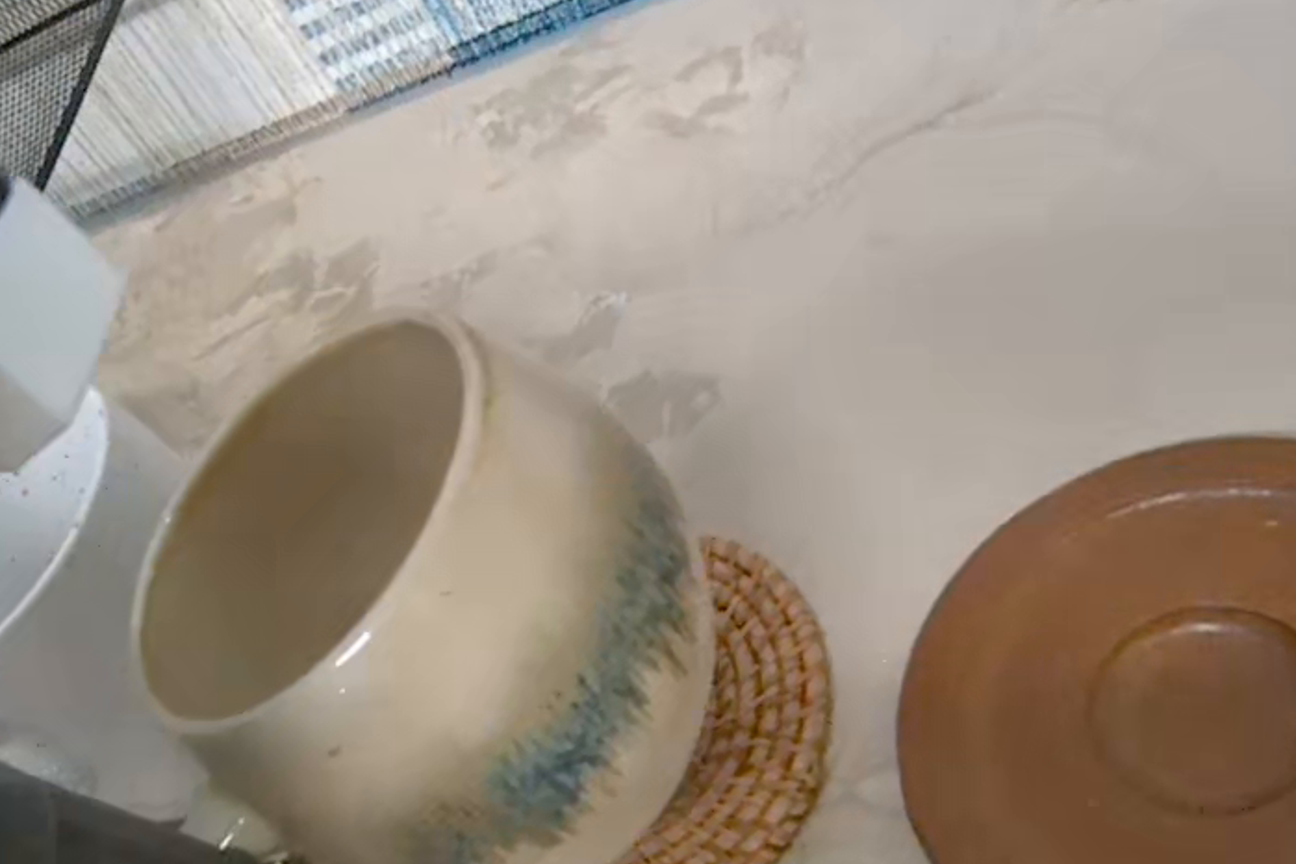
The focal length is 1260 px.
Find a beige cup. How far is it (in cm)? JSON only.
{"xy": [421, 616], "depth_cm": 19.0}
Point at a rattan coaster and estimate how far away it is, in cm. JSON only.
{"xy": [729, 825], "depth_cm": 27.4}
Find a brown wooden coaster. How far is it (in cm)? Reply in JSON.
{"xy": [1248, 677], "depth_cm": 22.9}
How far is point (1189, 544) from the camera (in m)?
0.245
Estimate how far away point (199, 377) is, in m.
0.516
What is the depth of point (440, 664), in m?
0.192
